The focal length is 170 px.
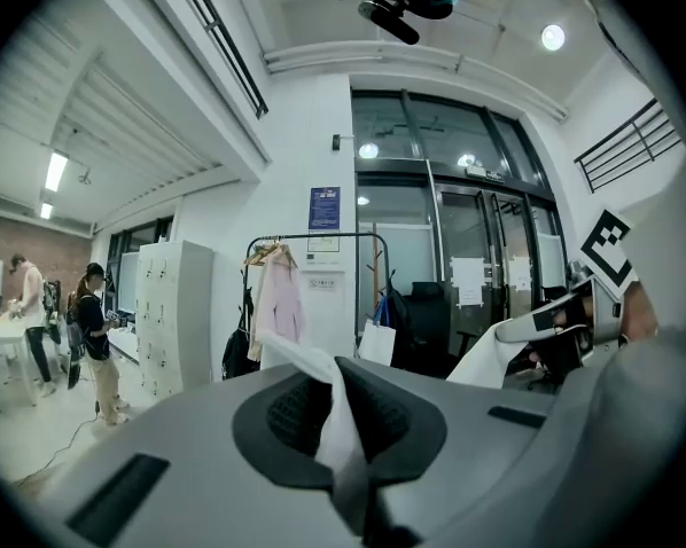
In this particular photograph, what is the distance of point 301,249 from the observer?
5.198 ft

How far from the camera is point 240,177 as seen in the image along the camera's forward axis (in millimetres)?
1582

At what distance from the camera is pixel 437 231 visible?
1812mm

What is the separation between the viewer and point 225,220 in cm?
167.4

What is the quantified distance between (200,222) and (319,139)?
1755 millimetres

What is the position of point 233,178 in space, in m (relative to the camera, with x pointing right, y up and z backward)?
(-1.270, 1.135, -1.666)

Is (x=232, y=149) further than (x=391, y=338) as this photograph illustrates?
Yes

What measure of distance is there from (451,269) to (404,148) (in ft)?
6.08

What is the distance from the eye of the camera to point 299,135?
1.74 meters

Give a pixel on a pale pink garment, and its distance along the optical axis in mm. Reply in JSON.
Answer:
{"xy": [279, 306], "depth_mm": 1017}

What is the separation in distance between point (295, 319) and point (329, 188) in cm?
128.0

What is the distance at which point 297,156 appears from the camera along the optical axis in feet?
5.59

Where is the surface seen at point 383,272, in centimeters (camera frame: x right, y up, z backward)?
(44.9, 2.0, -189.4)

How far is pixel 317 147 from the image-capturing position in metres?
1.70

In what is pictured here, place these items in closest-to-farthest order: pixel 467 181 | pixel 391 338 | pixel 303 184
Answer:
1. pixel 391 338
2. pixel 303 184
3. pixel 467 181

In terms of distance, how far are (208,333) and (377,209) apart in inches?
93.66

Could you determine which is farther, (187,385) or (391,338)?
(187,385)

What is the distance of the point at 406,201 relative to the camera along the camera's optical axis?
2.02 m
